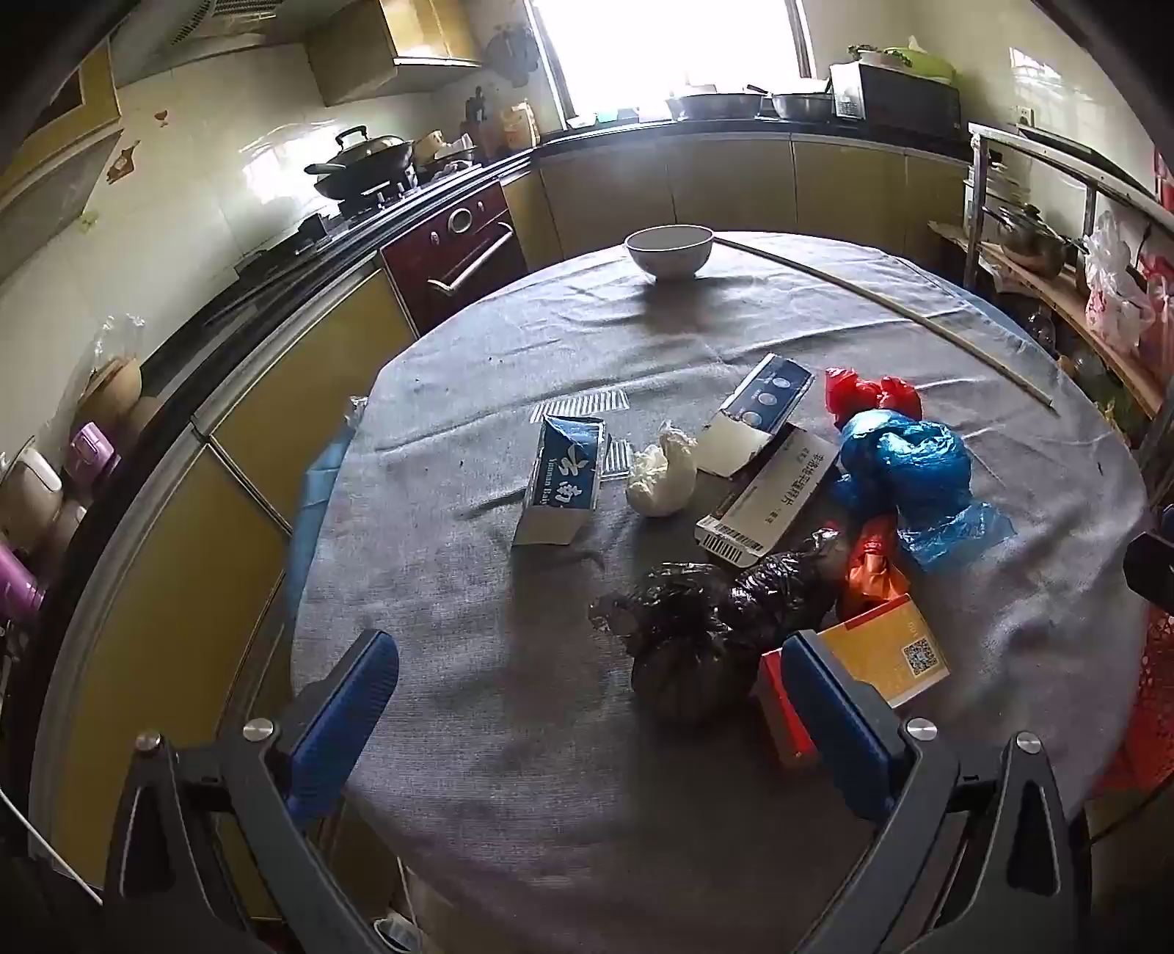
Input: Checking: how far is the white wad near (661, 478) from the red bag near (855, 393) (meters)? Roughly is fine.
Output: 0.15 m.
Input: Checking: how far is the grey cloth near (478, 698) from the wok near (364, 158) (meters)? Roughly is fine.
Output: 1.22 m.
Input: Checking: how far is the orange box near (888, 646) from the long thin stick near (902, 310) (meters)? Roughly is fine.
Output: 0.44 m.
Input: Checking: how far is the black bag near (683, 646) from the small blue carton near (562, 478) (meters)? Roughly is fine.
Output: 0.12 m.
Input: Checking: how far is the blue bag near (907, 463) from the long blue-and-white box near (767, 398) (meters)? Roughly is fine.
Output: 0.11 m.
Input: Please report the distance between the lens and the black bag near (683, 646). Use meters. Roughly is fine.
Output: 0.19 m.
